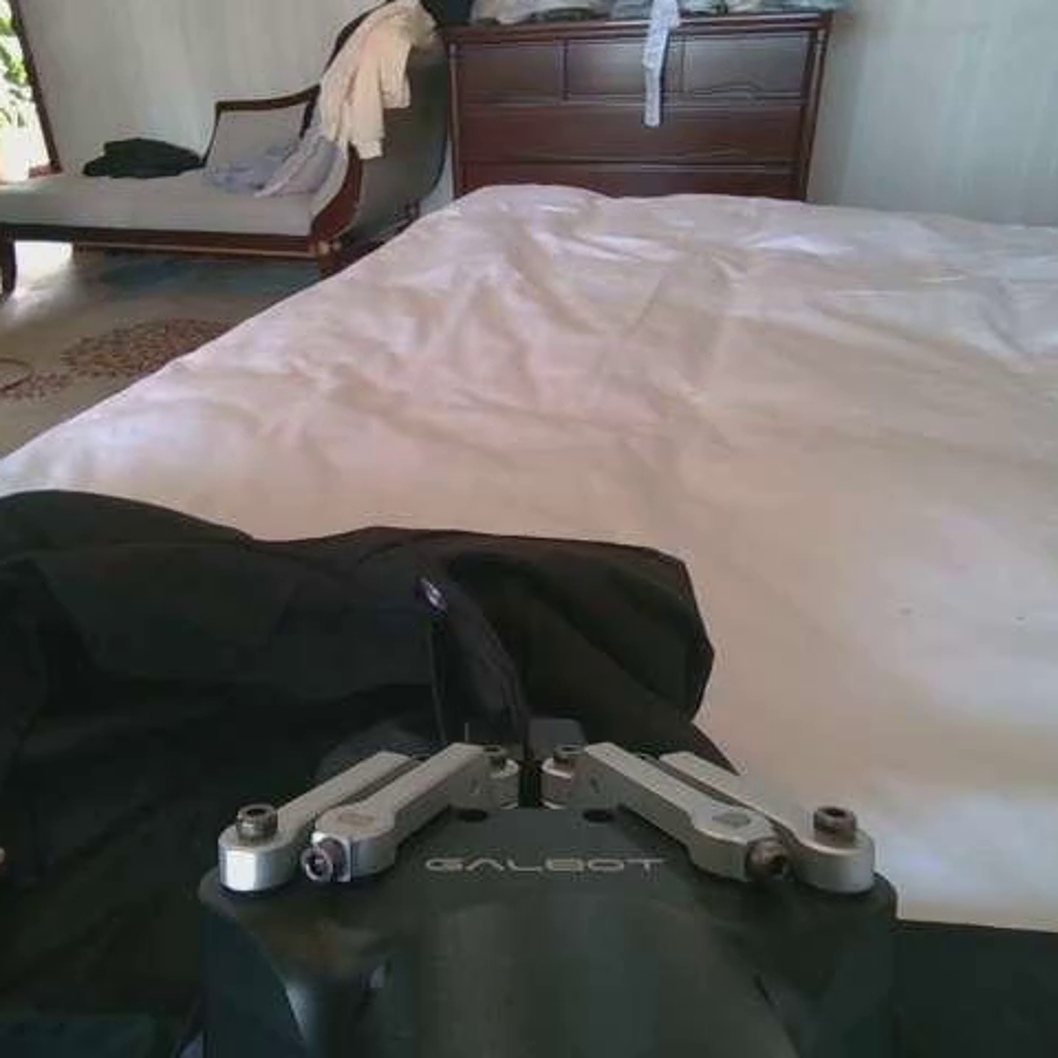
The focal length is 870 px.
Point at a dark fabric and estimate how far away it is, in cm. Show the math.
Pixel: (133, 159)
Edge pixels: (93, 158), (201, 158)
Apparent size = 201 − 93 = 108 px
True size ≈ 45.3 cm
Depth = focal length × true size ÷ apparent size = 870 × 45.3 ÷ 108 = 364.9 cm
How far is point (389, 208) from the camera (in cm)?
314.9
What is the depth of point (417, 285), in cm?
102.2
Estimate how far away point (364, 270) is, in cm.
110.8
